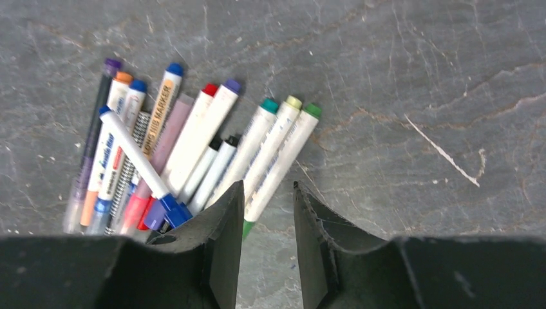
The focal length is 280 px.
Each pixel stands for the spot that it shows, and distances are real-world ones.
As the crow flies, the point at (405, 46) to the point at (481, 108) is 0.064 m.
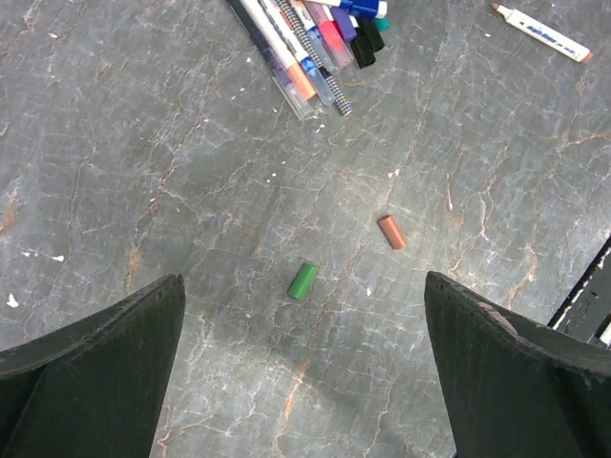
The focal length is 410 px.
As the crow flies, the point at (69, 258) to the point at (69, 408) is 0.288 m.
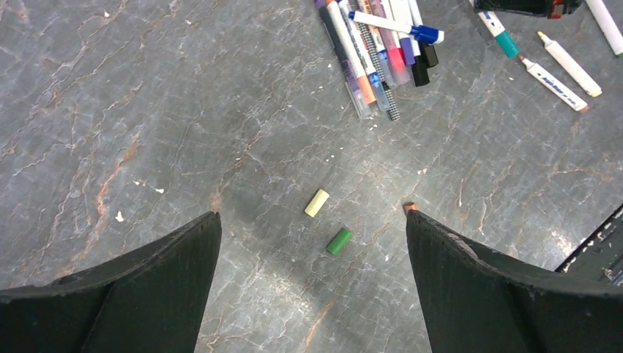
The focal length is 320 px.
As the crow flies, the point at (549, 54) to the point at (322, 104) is 0.300 m.
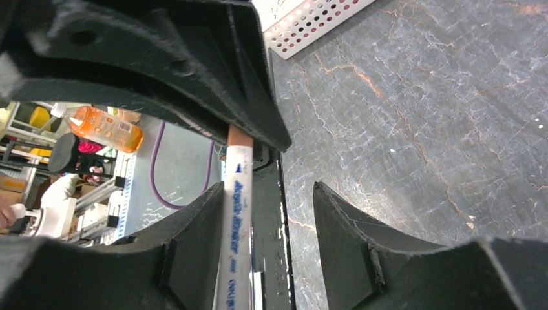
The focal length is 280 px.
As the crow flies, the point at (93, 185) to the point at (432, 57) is 3.012 m.
